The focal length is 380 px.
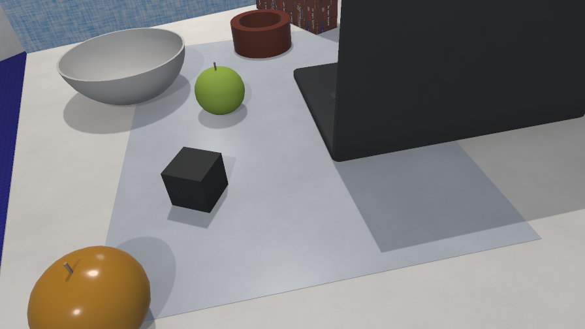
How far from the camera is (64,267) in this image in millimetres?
262

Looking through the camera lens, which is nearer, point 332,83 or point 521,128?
point 521,128

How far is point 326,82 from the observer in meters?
0.561

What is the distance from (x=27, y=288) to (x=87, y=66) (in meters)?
0.373

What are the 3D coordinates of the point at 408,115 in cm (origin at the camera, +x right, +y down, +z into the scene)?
(12.4, -5.3, 40.9)

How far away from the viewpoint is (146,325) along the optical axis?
0.305 meters

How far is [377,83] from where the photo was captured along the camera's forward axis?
0.369 m

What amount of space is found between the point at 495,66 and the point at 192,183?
32.4 centimetres

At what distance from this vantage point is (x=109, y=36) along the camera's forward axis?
0.612 m

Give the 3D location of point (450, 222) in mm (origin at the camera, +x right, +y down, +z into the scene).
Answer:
(151, 56, 366)

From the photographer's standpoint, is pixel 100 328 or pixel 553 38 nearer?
pixel 100 328

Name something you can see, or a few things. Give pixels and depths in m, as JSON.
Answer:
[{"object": "bowl", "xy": [124, 62], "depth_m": 0.627}, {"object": "laptop", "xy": [445, 72], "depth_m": 0.378}, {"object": "cube", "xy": [195, 179], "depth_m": 0.367}]

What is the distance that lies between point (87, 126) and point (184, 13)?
45.6 cm

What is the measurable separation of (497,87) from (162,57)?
0.493 metres

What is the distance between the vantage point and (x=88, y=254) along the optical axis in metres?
0.271

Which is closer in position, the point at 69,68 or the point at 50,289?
the point at 50,289

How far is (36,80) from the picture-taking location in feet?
2.120

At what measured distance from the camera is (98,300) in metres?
0.251
